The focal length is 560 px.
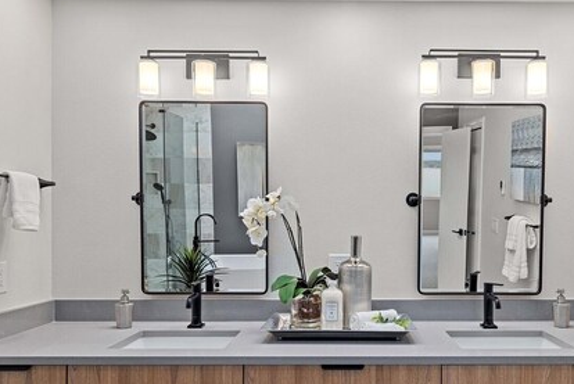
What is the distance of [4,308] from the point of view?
2.24 m

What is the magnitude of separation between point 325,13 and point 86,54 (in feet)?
3.50

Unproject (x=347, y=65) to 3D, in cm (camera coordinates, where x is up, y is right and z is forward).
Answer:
(56, 27, 250)

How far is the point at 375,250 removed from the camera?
8.04ft

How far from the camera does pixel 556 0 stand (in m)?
2.40

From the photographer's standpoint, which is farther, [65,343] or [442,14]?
[442,14]

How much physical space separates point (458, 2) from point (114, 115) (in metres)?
1.61

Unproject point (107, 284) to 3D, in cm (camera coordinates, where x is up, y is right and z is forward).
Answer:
(-42, -79, 256)

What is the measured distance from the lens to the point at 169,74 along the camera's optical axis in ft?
8.45

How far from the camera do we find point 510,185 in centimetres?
238

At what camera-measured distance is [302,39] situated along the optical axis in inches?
99.6

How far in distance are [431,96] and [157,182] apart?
1265 mm

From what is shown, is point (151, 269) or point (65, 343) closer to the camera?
point (65, 343)

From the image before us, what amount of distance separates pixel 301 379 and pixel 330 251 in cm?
77

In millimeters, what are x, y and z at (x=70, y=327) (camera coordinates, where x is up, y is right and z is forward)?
(-571, -899, 2411)

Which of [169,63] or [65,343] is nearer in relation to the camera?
[65,343]

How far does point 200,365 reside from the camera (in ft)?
5.98

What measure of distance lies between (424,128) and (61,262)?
5.62ft

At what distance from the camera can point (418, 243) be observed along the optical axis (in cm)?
242

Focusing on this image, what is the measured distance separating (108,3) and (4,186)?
970 millimetres

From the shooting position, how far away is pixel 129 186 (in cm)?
257
